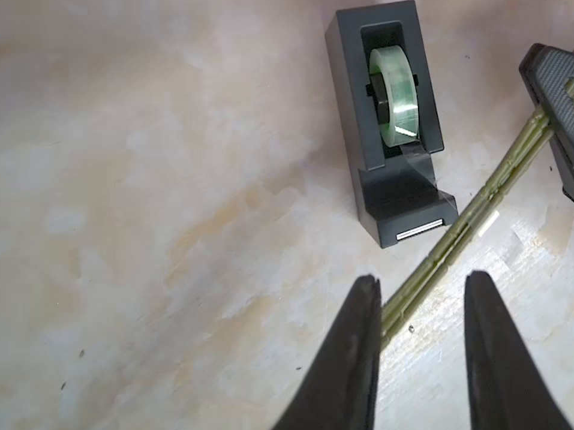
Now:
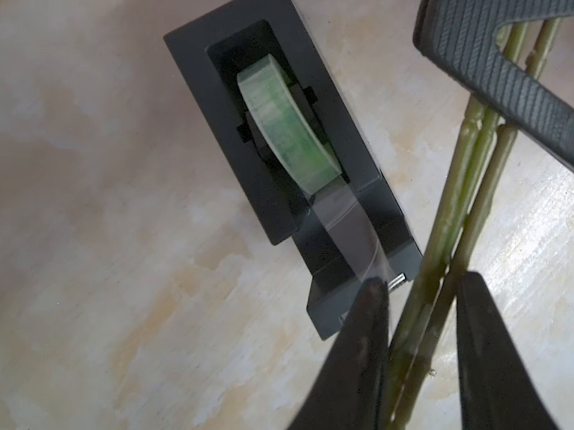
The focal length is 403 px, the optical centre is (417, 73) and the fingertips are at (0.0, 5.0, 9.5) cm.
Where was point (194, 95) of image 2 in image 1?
[344, 54]
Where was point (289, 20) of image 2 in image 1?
[414, 28]
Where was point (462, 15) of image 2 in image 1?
[554, 63]
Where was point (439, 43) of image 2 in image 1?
[540, 72]
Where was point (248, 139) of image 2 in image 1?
[370, 95]
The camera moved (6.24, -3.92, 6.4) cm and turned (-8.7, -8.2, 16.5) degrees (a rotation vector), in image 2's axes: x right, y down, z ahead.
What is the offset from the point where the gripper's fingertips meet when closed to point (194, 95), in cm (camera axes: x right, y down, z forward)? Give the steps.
Same point in image 1: (344, 54)
Lens distortion: small
With the camera's turn undone = (344, 54) rotated by (8.7, 8.2, -16.5) degrees = (390, 7)
Parallax in x = 390 − 194 = 196 px
Pixels from centre = 390 − 417 = -27 px
Depth = (focal length × move right − pixels from centre × move ahead) ÷ parallax = (403 × 6.24 − (-27) × 6.4) ÷ 196 = (2514.72 − (-172.8)) ÷ 196 = 2687.52 ÷ 196 = 13.7 cm
Right of the camera = (x − centre x) × depth ÷ focal length = (194 − 417) × 13.7 ÷ 403 = -7.6 cm
Down from the camera = (y − centre y) × depth ÷ focal length = (95 − 73) × 13.7 ÷ 403 = 0.7 cm
Offset = (right, down, depth) − fingertips = (-7.6, 0.7, 13.7) − (0.0, 5.0, 9.5) = (-7.6, -4.3, 4.2) cm
Between the fingers? no
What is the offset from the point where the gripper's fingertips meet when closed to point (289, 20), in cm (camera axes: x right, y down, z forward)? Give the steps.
Same point in image 1: (414, 28)
Lens distortion: small
With the camera's turn undone = (414, 28) rotated by (8.7, 8.2, -16.5) degrees = (450, -41)
Parallax in x = 450 − 289 = 161 px
Pixels from centre = 450 − 417 = 33 px
Depth = (focal length × move right − pixels from centre × move ahead) ÷ parallax = (403 × 6.24 − 33 × 6.4) ÷ 161 = (2514.72 − 211.2) ÷ 161 = 2303.52 ÷ 161 = 14.3 cm
Right of the camera = (x − centre x) × depth ÷ focal length = (289 − 417) × 14.3 ÷ 403 = -4.5 cm
Down from the camera = (y − centre y) × depth ÷ focal length = (20 − 73) × 14.3 ÷ 403 = -1.9 cm
Offset = (right, down, depth) − fingertips = (-4.5, -1.9, 14.3) − (0.0, 5.0, 9.5) = (-4.5, -6.9, 4.8) cm
Between the fingers? no
